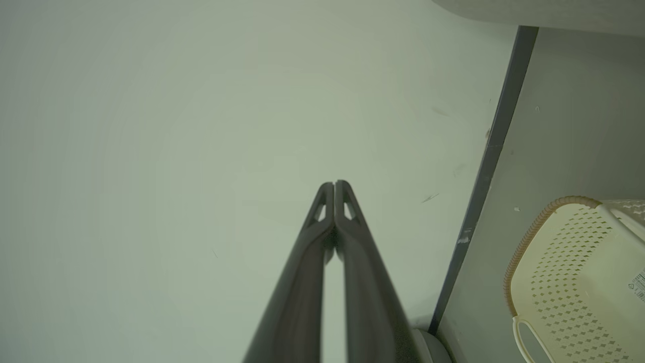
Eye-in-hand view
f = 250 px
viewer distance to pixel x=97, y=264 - 67.0 centimeters
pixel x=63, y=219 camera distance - 56.9 centimeters
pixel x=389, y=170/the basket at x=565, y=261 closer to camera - The basket at x=565, y=261
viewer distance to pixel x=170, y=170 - 54.8 centimeters
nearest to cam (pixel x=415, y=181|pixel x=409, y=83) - Pixel x=409, y=83
